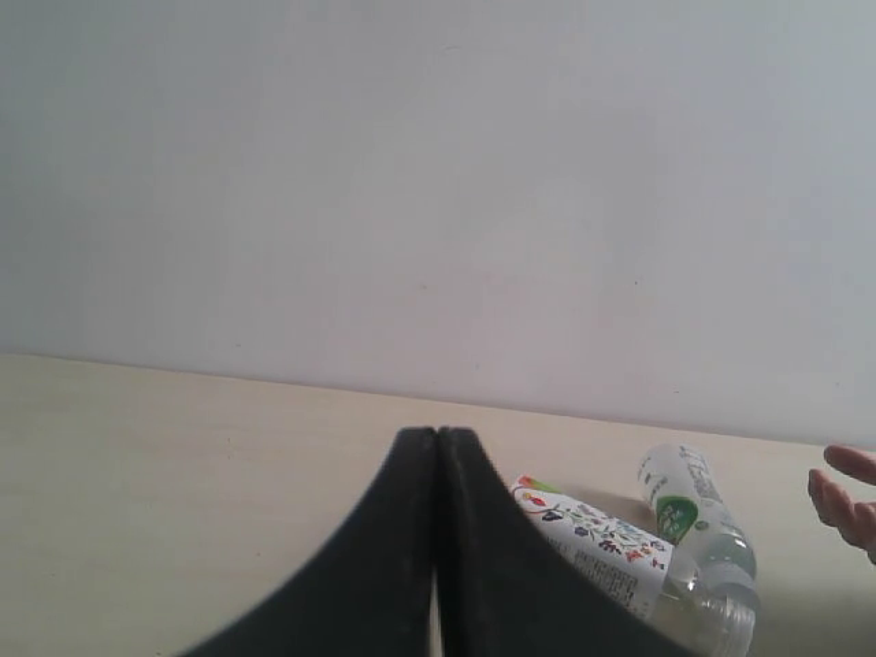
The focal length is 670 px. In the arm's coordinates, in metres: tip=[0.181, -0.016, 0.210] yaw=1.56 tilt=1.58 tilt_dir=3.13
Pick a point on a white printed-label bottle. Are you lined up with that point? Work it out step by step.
White printed-label bottle: at (602, 546)
Spot straight below the gripper: below the image
Offset right in the image ≈ 0.148 m
Offset up in the image ≈ 0.252 m
Image right, in the arm's axes = (cos(yaw), sin(yaw)) = (cos(1.56), sin(1.56)) = (0.011, 1.000)
Image up, in the arm's axes = (-sin(yaw), cos(yaw)) = (-1.000, 0.011)
Move = offset right × image right + offset up × image up = 0.148 × (0.011, 1.000) + 0.252 × (-1.000, 0.011) = (-0.250, 0.151) m
Goal = tip + move = (0.181, -0.016) + (-0.250, 0.151) = (-0.069, 0.135) m
Distance to move = √((-0.250)² + 0.151²) = 0.292 m
Lined up (within 0.02 m)? 0.292 ≥ 0.02, so no
